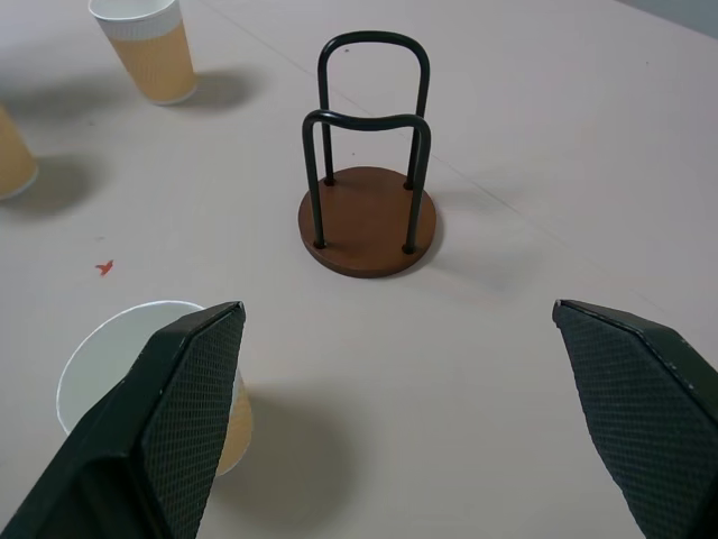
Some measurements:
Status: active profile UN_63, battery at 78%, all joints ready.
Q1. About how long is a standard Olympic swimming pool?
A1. 50 metres

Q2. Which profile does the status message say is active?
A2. UN_63

Q3. I'd like to know the distance between the point at (63,188) and the holder at pixel (365,219). Give it in centimeters.
A3. 25 cm

Q4. Tell me whether the point at (152,97) is closer to the camera than the point at (137,258). (yes/no)
A4. No

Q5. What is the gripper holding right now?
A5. Nothing

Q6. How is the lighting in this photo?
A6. The light is soft and fairly even, with blurry shadows on the table.

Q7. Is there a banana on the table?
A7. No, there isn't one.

